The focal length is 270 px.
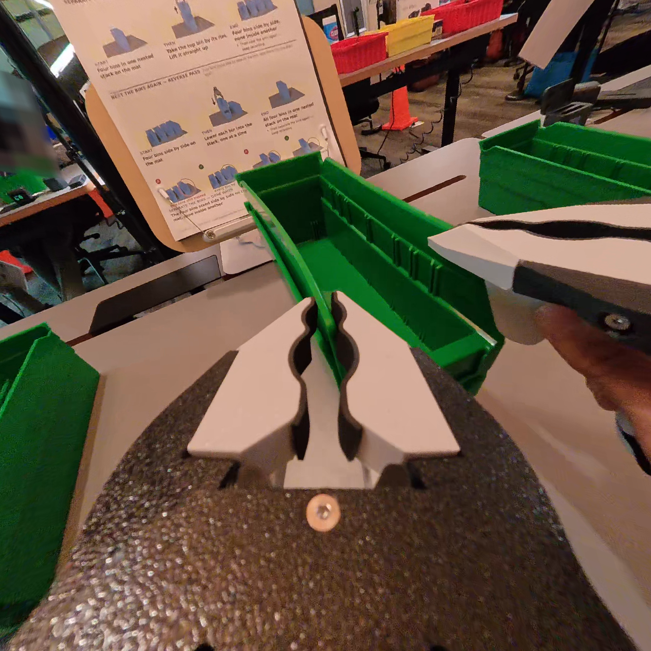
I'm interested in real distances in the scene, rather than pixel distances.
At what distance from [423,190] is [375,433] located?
619 millimetres

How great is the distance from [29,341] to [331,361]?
17.06 inches

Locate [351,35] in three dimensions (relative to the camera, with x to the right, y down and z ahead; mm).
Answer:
(249, -2821, 2653)

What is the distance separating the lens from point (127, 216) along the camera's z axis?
1424 mm

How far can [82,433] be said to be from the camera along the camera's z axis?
1.121 feet

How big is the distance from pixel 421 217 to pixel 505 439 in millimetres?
154

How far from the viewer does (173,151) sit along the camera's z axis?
1.254ft

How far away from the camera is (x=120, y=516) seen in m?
0.053

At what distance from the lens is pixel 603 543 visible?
0.617 feet

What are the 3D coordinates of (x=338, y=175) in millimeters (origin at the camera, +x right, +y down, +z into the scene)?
(13, -153, 278)

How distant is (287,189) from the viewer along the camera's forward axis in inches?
12.96

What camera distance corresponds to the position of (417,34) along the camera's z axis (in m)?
1.476

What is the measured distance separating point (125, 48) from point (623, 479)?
68.0cm

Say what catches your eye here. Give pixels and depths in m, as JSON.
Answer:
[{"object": "long green bin", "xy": [352, 274], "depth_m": 0.304}, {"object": "instruction sheet", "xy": [211, 105], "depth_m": 0.377}, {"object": "grey table", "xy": [169, 338], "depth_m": 0.435}]

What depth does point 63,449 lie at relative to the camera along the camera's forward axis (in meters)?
0.306

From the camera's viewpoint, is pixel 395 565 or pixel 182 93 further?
pixel 182 93

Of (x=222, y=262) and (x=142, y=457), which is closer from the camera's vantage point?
(x=142, y=457)
